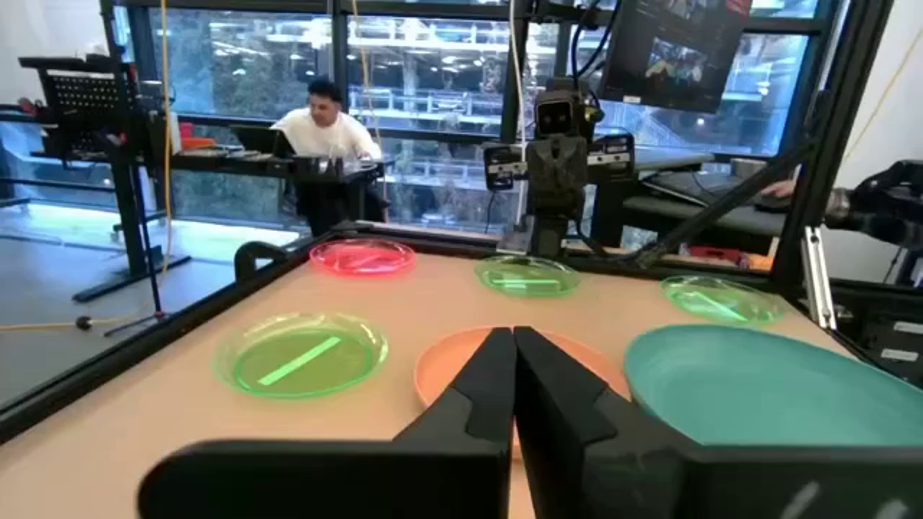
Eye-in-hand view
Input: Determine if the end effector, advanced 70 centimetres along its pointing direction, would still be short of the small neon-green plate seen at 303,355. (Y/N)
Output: N.
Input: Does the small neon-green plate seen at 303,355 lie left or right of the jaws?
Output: left
